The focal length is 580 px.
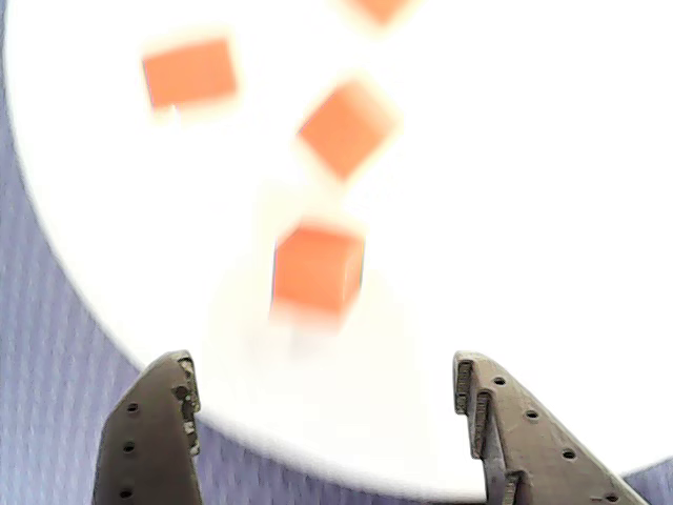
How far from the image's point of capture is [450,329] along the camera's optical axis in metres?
0.188

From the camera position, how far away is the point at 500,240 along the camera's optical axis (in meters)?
0.175

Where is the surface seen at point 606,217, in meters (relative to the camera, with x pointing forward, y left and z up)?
(0.163, -0.069, 0.010)

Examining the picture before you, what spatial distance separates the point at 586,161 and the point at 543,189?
0.016 meters

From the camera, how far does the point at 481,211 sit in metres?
0.174

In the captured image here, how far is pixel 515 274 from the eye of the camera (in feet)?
0.581

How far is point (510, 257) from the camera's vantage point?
17.6 centimetres

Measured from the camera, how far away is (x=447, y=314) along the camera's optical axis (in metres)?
0.187

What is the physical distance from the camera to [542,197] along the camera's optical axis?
0.547ft

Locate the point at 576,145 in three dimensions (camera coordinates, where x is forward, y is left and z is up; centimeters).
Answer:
(15.8, -5.8, 3.0)

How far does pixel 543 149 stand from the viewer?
6.38 inches

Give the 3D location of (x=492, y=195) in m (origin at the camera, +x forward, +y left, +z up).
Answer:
(0.171, -0.034, 0.016)

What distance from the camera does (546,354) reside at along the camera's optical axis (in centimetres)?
18.2
